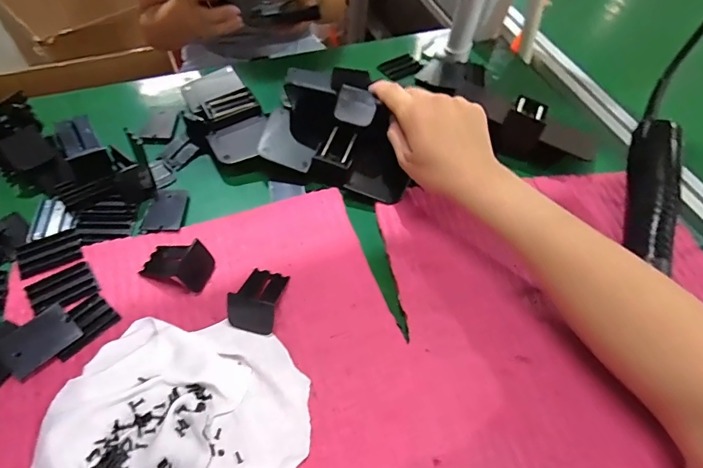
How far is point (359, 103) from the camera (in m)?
0.40
